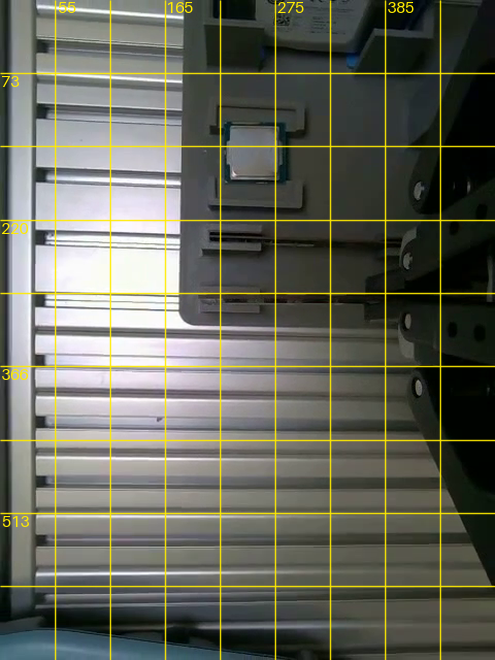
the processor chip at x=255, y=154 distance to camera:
24.2 centimetres
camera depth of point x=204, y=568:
27.2 centimetres
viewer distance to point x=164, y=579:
27.1 centimetres
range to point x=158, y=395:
26.5 centimetres
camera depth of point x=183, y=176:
25.3 centimetres
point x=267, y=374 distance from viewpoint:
26.8 centimetres
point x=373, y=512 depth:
27.9 centimetres
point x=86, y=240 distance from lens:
25.9 centimetres
